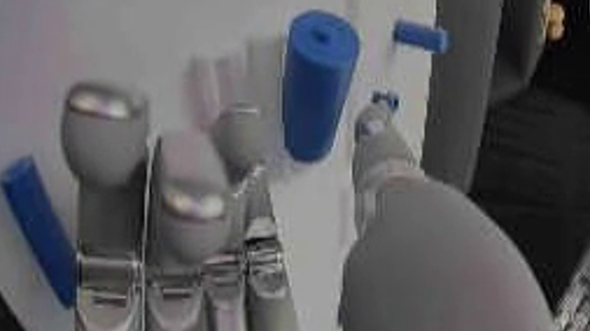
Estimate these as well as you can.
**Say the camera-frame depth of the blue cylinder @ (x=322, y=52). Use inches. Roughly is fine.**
5 inches from the camera.

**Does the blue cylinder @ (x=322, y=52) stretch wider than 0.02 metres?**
yes

